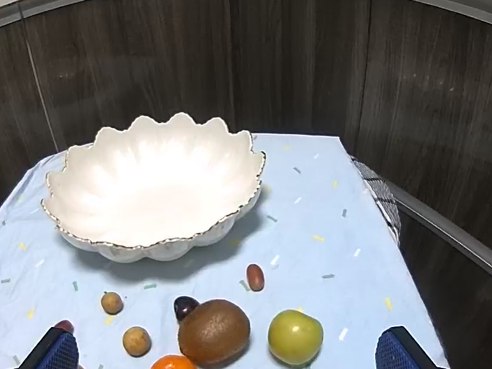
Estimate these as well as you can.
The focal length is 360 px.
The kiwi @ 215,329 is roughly 0.06 m across.
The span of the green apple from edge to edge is 0.05 m.
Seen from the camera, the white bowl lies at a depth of 0.51 m.
